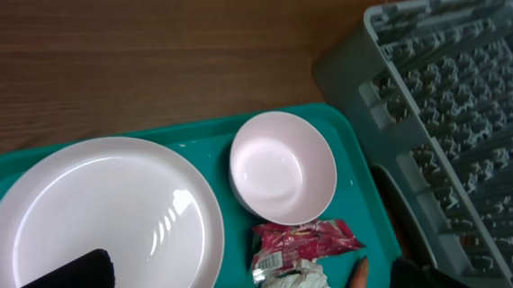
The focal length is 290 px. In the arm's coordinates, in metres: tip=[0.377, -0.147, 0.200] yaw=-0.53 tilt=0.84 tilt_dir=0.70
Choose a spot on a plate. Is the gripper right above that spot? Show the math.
Plate: at (114, 196)
Spot straight below the gripper: (176, 261)
Offset right in the image ≈ -0.061 m
Offset up in the image ≈ 0.057 m
Image right, in the arm's axes = (cos(yaw), sin(yaw)) = (cos(-0.53), sin(-0.53)) = (0.863, -0.506)
Image up, in the arm's axes = (-sin(yaw), cos(yaw)) = (0.506, 0.863)
Move = offset right × image right + offset up × image up = -0.061 × (0.863, -0.506) + 0.057 × (0.506, 0.863) = (-0.024, 0.080) m
Target = tip + move = (0.377, -0.147) + (-0.024, 0.080) = (0.353, -0.067) m
Length of the move = √((-0.024)² + 0.080²) = 0.084 m
Lined up (within 0.02 m)? 0.084 ≥ 0.02, so no
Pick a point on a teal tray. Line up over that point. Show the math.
Teal tray: at (201, 139)
Spot straight below the gripper: (176, 261)
Offset right in the image ≈ 0.017 m
Offset up in the image ≈ 0.128 m
Image right, in the arm's axes = (cos(yaw), sin(yaw)) = (cos(-0.53), sin(-0.53)) = (0.863, -0.506)
Image up, in the arm's axes = (-sin(yaw), cos(yaw)) = (0.506, 0.863)
Move = offset right × image right + offset up × image up = 0.017 × (0.863, -0.506) + 0.128 × (0.506, 0.863) = (0.079, 0.102) m
Target = tip + move = (0.377, -0.147) + (0.079, 0.102) = (0.456, -0.045) m
Length of the move = √(0.079² + 0.102²) = 0.129 m
Lined up before the move (within 0.02 m)? 0.129 ≥ 0.02, so no
